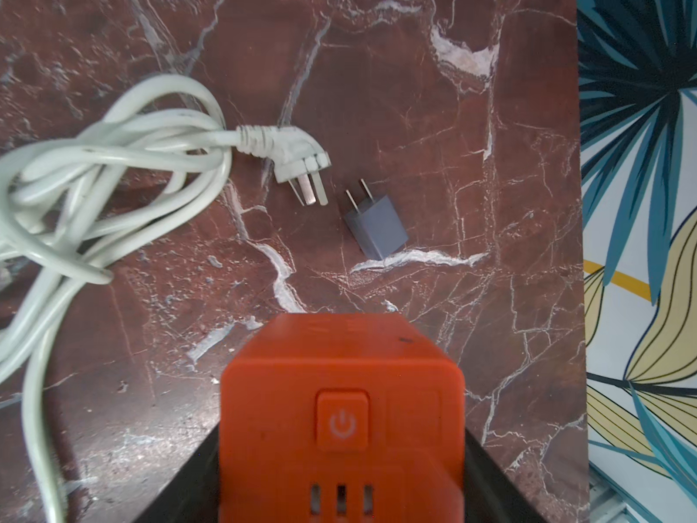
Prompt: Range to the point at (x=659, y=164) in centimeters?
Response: 28.6 cm

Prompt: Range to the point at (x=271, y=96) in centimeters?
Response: 18.6 cm

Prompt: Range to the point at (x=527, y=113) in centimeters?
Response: 26.3 cm

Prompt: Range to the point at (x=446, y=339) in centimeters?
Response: 26.5 cm

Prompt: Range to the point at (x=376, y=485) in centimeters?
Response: 7.0 cm

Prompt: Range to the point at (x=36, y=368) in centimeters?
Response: 15.4 cm

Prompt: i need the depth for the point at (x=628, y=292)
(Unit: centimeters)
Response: 33.6 cm

